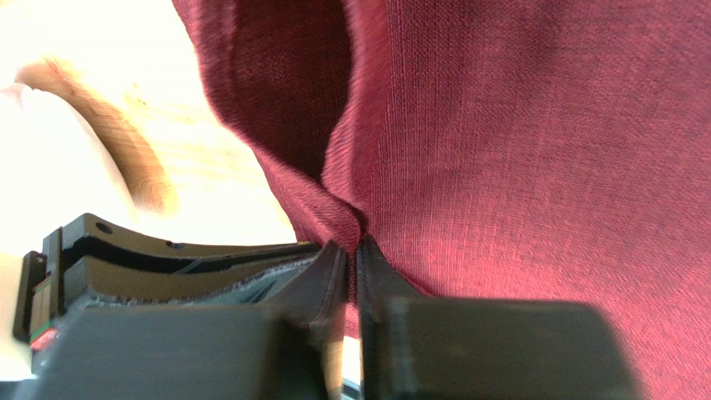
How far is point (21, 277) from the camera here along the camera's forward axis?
0.13m

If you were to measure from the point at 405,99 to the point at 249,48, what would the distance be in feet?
0.19

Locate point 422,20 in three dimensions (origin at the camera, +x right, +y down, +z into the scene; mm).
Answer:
(22, -55, 110)

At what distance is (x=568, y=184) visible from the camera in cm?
12.1

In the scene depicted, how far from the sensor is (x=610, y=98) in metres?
0.10

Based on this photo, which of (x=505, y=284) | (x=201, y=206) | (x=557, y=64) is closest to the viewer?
(x=557, y=64)

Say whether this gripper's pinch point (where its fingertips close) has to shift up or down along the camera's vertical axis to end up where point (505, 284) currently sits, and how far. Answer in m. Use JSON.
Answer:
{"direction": "down", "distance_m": 0.021}

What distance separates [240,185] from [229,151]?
0.081 feet

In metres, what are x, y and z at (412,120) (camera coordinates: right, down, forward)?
(0.022, -0.028, 0.128)

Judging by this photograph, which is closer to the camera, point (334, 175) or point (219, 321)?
point (219, 321)

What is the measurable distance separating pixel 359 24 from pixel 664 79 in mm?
86

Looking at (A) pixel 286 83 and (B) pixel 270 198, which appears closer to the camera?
(A) pixel 286 83

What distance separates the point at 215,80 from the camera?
126 millimetres

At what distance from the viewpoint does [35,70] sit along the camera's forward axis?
0.27 metres

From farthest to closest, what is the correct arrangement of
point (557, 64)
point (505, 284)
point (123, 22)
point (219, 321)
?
point (123, 22)
point (505, 284)
point (557, 64)
point (219, 321)

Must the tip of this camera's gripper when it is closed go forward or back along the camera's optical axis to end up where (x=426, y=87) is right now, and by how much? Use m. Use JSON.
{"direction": "back", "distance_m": 0.030}

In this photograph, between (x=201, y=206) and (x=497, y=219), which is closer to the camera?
(x=497, y=219)

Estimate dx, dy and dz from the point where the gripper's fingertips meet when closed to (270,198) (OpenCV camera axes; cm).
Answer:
(-4.8, -1.7, 6.8)

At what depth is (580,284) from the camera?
0.14 meters

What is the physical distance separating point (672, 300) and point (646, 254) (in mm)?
21

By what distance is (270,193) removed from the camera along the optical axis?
21.5 centimetres

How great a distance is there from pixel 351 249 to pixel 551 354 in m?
0.10

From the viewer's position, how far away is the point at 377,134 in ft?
0.44

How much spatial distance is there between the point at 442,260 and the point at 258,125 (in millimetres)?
102

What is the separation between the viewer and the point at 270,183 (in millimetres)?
203

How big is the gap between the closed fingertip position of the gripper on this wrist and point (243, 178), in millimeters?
99

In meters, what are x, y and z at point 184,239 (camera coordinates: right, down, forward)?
(-0.155, 0.037, 0.331)
